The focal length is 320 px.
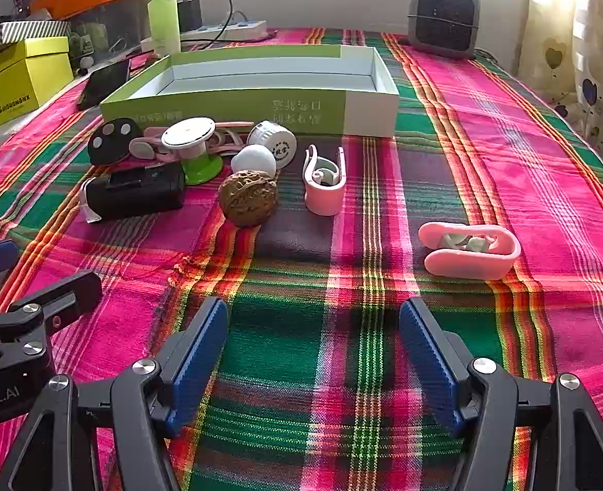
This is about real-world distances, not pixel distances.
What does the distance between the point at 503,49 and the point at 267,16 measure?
583 mm

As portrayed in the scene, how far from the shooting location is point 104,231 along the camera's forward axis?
0.161m

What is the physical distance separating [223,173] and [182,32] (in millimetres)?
496

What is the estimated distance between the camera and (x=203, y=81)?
0.312 meters

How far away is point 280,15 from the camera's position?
1.914 ft

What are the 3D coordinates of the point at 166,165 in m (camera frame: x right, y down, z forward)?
(-0.078, -0.045, 0.166)

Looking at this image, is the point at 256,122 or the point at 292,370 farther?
the point at 256,122

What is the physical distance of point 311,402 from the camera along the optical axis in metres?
0.102

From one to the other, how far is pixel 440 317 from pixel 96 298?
0.155 metres

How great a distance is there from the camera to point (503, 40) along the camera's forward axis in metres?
0.529

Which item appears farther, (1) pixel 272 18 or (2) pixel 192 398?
(1) pixel 272 18

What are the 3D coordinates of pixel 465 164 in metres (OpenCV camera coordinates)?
(0.115, -0.055, 0.195)

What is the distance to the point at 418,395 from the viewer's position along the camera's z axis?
101 mm

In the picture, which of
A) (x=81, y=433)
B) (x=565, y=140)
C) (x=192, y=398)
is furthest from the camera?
(x=565, y=140)

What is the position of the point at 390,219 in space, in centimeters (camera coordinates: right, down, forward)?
(4.7, -1.4, 16.2)

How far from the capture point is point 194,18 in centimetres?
47.0

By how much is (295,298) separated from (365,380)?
43mm

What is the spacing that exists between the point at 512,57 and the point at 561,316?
2.544 ft

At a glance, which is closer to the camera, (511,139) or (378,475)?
(378,475)

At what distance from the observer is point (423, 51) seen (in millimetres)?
425

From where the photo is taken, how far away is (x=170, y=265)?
5.66 inches

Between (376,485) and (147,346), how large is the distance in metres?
0.101

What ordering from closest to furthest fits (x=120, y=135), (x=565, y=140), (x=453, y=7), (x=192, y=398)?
(x=192, y=398), (x=120, y=135), (x=565, y=140), (x=453, y=7)
